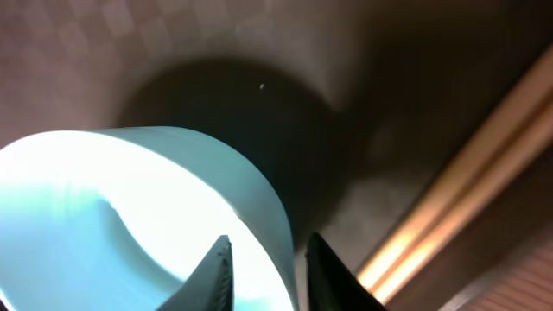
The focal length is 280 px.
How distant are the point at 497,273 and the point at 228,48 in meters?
0.14

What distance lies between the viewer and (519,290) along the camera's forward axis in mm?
112

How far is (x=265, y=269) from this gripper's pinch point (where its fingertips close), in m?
0.04

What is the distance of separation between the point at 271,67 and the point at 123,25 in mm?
62

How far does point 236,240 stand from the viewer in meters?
0.12

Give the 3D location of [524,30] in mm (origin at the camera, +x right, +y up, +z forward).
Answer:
(75, 37, 83)

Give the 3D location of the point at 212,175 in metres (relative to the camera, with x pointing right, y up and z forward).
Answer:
(-0.017, -0.006, 0.080)

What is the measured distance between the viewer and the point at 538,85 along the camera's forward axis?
0.280 ft

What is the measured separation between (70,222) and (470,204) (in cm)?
15.8

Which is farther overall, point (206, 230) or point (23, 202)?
point (206, 230)

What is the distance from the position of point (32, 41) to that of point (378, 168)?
156 mm

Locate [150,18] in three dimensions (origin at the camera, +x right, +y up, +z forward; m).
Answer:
(-0.047, 0.052, 0.106)

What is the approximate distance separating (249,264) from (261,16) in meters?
0.10

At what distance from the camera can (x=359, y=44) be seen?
0.308ft

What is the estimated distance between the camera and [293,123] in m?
0.11

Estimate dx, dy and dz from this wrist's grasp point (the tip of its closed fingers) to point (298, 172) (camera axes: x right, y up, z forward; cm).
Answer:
(1.0, 2.7, 2.0)

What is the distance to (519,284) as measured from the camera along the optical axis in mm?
111

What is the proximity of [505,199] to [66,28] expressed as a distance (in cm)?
18.3

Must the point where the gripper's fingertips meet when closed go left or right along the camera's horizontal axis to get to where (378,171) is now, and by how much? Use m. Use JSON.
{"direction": "right", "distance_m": 0.040}

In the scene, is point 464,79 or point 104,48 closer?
point 464,79

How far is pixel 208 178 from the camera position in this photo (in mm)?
77

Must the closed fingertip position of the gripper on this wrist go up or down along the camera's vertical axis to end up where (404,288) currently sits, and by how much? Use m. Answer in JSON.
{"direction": "down", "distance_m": 0.023}

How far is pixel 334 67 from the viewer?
0.10 m

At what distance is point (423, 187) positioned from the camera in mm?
106
